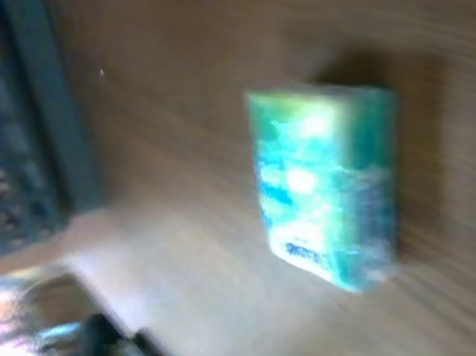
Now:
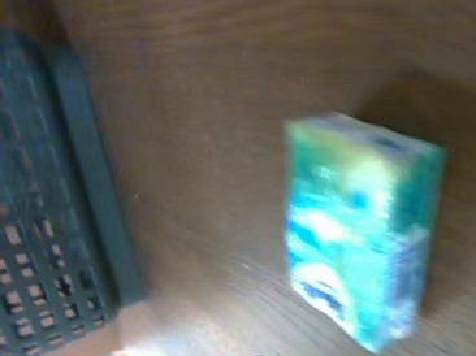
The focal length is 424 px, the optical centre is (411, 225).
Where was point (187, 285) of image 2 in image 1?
[180, 200]
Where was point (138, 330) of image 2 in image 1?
[90, 241]
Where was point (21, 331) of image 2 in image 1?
out of view
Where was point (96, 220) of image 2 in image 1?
[36, 101]
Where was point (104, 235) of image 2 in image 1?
[49, 123]
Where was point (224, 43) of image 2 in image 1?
out of view
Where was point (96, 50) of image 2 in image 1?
out of view
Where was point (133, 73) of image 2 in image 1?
out of view
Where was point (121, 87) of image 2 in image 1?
out of view
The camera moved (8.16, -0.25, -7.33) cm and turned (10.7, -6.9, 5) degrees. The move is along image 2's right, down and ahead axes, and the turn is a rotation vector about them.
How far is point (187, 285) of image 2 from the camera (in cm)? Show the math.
Match in image 1: (180, 200)
Lens distortion: small
With the camera's turn undone = (180, 200) rotated by (-10.7, 6.9, -5) degrees = (243, 296)
Shift in x = 243 - 187 = 56 px
Pixels from centre = 243 - 411 = -168 px
Depth = (focal length * move right - pixels from centre * move ahead) / shift = (424 * 8.16 - (-168) * (-7.33)) / 56 = (3459.84 - 1231.44) / 56 = 2228.4 / 56 = 39.8 cm
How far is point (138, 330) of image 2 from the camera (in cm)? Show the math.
Match in image 1: (90, 241)
Lens distortion: small
With the camera's turn undone = (90, 241) rotated by (-10.7, 6.9, -5) degrees = (162, 342)
Shift in x = 162 - 138 = 24 px
Pixels from centre = 162 - 411 = -249 px
Depth = (focal length * move right - pixels from centre * move ahead) / shift = (424 * 8.16 - (-249) * (-7.33)) / 24 = (3459.84 - 1825.17) / 24 = 1634.67 / 24 = 68.1 cm
